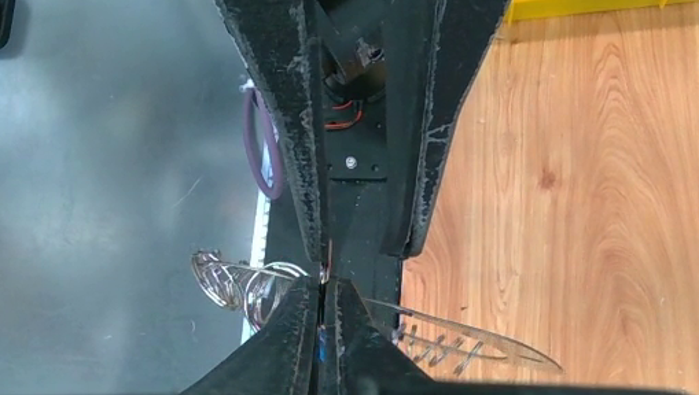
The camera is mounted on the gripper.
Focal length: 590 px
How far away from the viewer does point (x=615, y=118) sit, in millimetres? Maybe 500 mm.
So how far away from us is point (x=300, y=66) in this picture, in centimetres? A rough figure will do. About 10 cm.
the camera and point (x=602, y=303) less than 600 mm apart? Yes
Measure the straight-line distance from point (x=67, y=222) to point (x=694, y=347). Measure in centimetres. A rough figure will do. It's about 55 cm.
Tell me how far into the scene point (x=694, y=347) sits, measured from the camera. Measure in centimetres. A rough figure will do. Roughly 44 cm.
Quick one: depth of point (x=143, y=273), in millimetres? Close to 526 mm.
